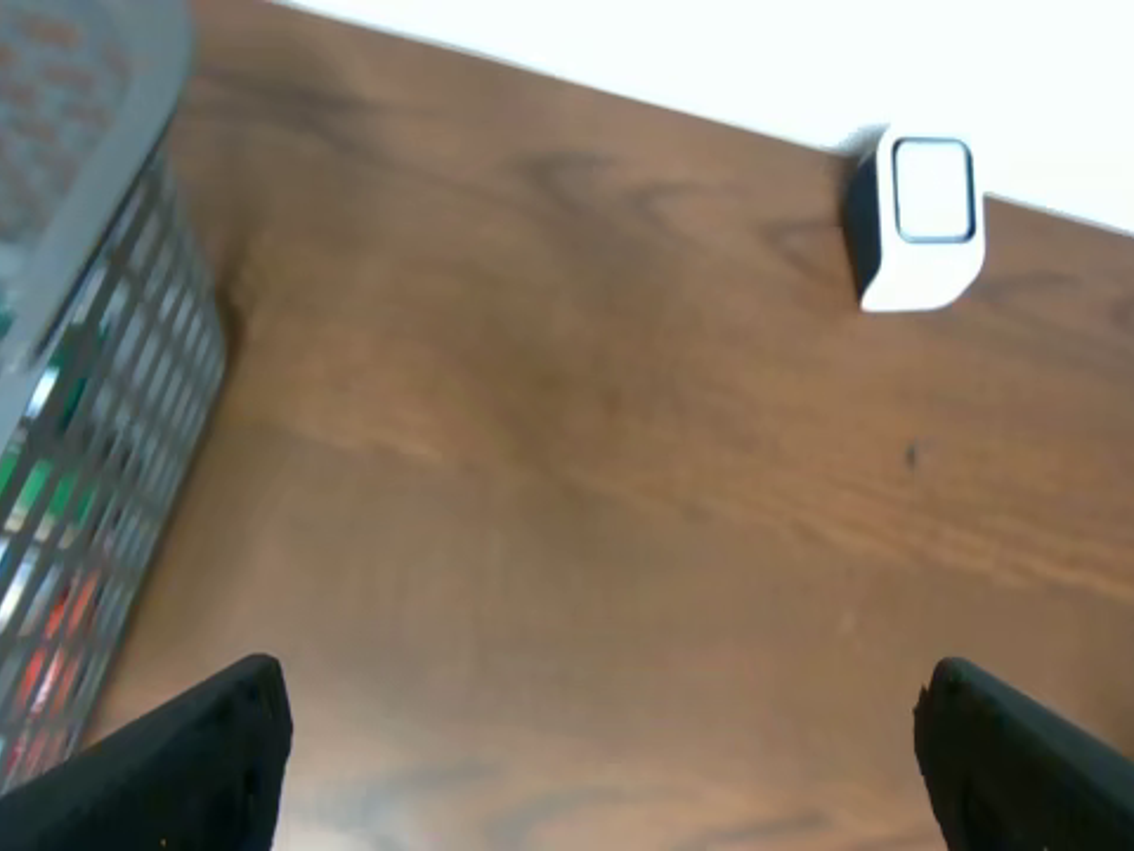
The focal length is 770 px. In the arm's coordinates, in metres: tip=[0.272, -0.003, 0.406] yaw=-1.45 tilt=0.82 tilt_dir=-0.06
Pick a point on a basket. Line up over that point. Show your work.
Basket: at (8, 95)
Going straight down, the gripper lands at: (464, 699)
Offset right in the picture ≈ -0.233 m
Offset up in the picture ≈ 0.258 m
Picture right, in the arm's axes = (cos(yaw), sin(yaw)) = (cos(-1.45), sin(-1.45)) = (0.121, -0.993)
Picture up, in the arm's axes = (-sin(yaw), cos(yaw)) = (0.993, 0.121)
Move = offset right × picture right + offset up × picture up = -0.233 × (0.121, -0.993) + 0.258 × (0.993, 0.121) = (0.228, 0.263) m
Goal = tip + move = (0.272, -0.003) + (0.228, 0.263) = (0.500, 0.260) m
Distance to move = √(0.228² + 0.263²) = 0.348 m
Lined up before moving (within 0.02 m)? 0.348 ≥ 0.02, so no
